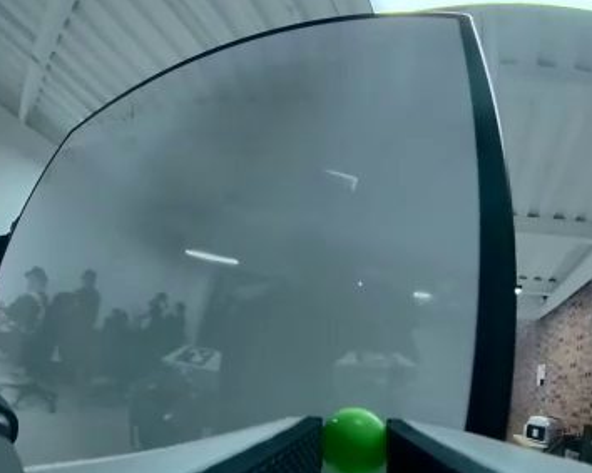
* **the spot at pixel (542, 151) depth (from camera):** 1.34 m
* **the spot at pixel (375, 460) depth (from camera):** 0.07 m
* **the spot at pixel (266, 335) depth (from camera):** 0.14 m
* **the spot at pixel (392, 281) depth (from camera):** 0.13 m
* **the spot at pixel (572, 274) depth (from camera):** 1.92 m
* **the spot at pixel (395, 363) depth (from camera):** 0.10 m
